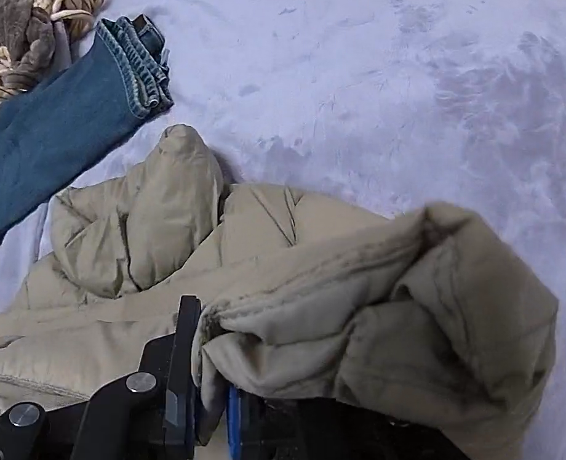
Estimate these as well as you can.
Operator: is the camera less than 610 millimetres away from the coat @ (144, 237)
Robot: yes
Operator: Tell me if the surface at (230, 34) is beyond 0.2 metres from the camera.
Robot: yes
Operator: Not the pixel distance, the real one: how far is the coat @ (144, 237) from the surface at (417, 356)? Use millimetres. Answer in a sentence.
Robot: Measured point to point, the coat @ (144, 237) and the surface at (417, 356) are 286 millimetres apart.
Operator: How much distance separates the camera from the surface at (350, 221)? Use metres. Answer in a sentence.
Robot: In this image, the depth of the surface at (350, 221) is roughly 0.277 metres.
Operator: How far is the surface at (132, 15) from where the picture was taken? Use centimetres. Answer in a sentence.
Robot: The depth of the surface at (132, 15) is 58.7 centimetres.
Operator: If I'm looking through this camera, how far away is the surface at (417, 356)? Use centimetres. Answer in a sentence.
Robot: In this image, the depth of the surface at (417, 356) is roughly 7.5 centimetres.
